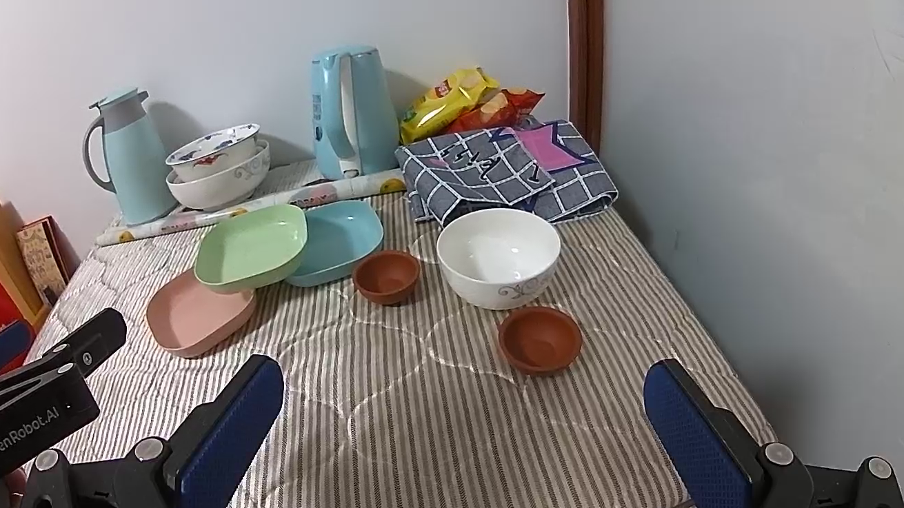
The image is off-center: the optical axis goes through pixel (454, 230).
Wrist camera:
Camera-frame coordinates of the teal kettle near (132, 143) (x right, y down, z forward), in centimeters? -58.1, -16.8, 55.5
